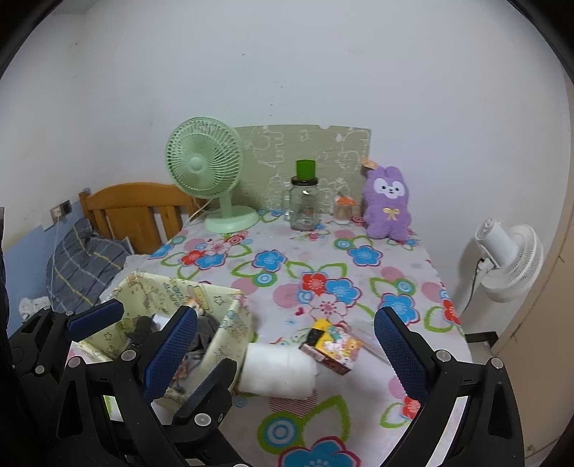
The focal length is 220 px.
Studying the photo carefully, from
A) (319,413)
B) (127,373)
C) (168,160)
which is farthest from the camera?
(168,160)

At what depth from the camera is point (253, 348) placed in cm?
26.4

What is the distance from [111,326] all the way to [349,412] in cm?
33.7

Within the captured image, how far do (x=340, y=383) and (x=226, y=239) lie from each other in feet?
1.49

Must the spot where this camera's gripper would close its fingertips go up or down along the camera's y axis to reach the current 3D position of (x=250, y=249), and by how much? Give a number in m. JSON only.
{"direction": "up", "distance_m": 0.029}

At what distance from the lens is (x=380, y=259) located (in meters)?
0.47

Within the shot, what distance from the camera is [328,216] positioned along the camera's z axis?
68.8 centimetres

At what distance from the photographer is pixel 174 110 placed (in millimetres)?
618

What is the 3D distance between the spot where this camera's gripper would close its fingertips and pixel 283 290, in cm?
27.5

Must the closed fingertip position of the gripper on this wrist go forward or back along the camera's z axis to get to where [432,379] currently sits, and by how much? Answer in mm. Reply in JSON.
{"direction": "back", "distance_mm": 73}

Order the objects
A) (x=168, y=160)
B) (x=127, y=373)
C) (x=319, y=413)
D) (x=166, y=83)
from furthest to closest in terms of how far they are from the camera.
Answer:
(x=166, y=83) > (x=168, y=160) > (x=319, y=413) > (x=127, y=373)

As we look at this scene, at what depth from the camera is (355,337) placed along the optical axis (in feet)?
0.89

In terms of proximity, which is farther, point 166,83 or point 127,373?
point 166,83

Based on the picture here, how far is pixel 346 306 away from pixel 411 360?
29.9 cm

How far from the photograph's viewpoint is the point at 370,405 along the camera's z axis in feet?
0.67

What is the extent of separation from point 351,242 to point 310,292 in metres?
0.21

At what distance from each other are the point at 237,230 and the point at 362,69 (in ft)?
2.00

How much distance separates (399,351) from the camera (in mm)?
81

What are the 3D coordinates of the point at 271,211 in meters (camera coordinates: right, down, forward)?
(-0.045, -0.114, 0.726)

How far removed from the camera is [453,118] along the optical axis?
17.69 inches

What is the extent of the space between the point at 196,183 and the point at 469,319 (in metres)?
1.34

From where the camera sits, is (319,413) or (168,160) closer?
(319,413)

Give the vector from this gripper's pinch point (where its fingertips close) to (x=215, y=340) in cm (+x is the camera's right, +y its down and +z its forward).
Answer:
(-6.9, 5.6, 6.6)

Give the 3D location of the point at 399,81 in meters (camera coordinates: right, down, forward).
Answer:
(0.333, -0.482, 0.446)

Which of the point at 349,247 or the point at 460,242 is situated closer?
the point at 349,247

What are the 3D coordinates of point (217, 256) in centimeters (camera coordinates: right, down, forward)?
(-16.1, 2.4, 50.9)

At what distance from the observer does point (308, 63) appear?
0.48 meters
